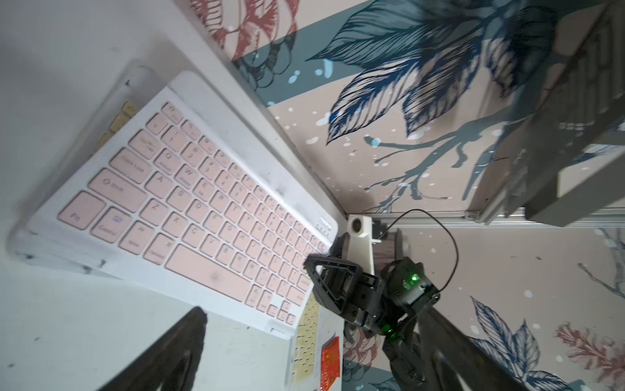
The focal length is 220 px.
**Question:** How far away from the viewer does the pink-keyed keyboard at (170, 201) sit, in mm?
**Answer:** 175 millimeters

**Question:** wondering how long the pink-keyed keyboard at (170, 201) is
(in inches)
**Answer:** 9.2 inches

